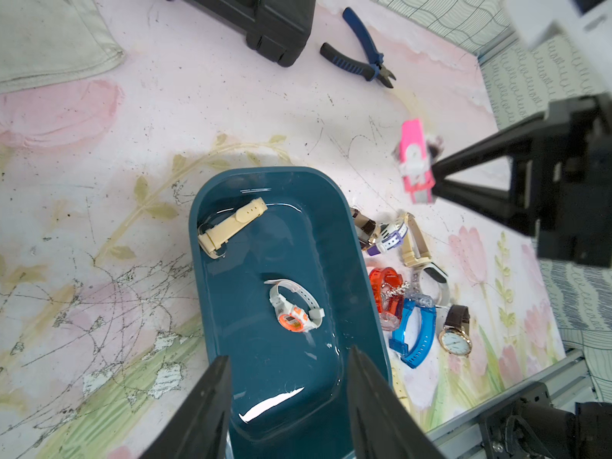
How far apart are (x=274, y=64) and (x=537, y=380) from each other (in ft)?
2.238

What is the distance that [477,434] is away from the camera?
0.394 metres

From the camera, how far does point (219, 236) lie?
9.20 inches

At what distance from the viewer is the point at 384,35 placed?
0.517 metres

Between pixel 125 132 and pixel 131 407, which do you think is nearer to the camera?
pixel 131 407

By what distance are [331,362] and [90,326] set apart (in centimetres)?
23.6

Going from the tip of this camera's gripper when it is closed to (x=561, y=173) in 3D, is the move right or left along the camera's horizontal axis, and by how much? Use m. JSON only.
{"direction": "right", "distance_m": 0.146}

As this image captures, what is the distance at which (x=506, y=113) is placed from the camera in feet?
2.397

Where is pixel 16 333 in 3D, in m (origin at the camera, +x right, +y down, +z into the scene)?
(-0.215, 0.072, 0.178)

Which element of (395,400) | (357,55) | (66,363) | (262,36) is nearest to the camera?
(395,400)

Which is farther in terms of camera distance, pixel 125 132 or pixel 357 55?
pixel 357 55

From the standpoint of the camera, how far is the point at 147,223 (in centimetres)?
23.6

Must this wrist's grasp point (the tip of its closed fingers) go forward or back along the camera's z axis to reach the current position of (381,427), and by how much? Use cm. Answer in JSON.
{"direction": "back", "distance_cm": 2.7}

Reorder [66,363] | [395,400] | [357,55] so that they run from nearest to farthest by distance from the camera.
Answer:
[395,400] → [66,363] → [357,55]

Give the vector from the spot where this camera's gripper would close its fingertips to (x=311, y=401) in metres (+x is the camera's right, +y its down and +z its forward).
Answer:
(0.011, 0.122, 0.181)

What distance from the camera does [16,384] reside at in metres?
0.173

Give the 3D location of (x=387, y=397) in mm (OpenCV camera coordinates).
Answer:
(23, 44, 75)

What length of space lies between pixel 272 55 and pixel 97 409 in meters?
0.398

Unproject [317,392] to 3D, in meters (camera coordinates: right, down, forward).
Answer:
(0.011, 0.164, 0.282)

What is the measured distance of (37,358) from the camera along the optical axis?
0.181 metres

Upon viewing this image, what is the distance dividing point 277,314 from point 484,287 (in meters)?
0.415

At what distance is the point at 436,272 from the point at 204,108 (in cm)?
38.8

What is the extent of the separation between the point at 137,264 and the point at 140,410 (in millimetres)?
112

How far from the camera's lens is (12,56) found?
0.668 ft

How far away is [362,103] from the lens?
0.434 m

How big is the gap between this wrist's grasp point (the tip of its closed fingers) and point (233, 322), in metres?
0.175

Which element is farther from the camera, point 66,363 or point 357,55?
point 357,55
